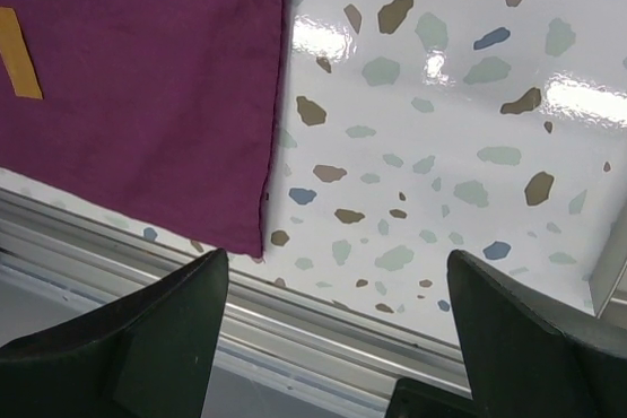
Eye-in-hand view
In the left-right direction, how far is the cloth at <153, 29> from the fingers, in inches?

4.1 in left

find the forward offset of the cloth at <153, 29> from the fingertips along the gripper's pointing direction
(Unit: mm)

153 mm

